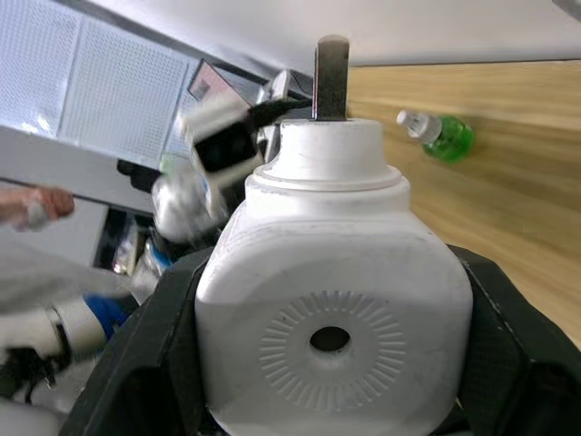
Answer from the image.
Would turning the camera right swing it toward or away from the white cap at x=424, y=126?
toward
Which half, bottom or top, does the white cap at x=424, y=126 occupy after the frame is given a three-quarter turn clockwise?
top
